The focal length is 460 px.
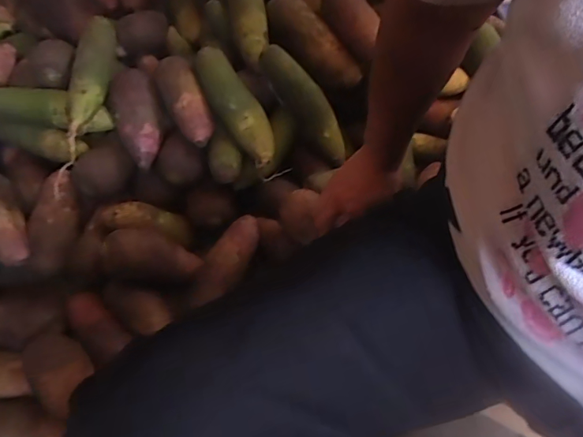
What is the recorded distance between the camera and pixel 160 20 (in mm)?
849

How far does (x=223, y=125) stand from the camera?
701 mm

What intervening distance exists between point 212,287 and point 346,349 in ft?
1.31

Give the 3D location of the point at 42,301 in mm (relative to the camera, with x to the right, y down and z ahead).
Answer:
(-371, 124, 703)

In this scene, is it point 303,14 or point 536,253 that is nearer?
point 536,253

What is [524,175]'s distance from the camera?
0.22m

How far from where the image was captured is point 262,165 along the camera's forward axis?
2.293 feet

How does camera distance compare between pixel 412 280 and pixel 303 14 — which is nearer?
pixel 412 280

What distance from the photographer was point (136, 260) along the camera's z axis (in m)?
0.67

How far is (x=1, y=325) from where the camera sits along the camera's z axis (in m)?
0.66

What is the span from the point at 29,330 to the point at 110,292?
0.386ft

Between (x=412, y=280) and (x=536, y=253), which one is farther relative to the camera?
(x=412, y=280)

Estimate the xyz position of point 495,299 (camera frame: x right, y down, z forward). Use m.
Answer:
(0.133, 0.052, 0.294)

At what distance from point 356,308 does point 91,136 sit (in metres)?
0.64

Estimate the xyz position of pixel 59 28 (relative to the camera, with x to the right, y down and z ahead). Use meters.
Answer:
(-0.429, -0.353, 0.872)

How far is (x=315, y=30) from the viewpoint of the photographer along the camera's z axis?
0.73 meters

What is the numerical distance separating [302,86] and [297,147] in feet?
0.32

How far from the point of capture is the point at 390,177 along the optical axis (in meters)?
0.53

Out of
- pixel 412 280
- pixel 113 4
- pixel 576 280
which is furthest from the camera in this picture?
pixel 113 4

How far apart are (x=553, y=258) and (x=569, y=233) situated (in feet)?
0.07

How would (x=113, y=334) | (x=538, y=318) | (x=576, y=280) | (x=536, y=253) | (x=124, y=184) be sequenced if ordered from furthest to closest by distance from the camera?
1. (x=124, y=184)
2. (x=113, y=334)
3. (x=538, y=318)
4. (x=536, y=253)
5. (x=576, y=280)

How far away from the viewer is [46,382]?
61.1 centimetres

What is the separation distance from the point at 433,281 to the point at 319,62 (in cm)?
49.7
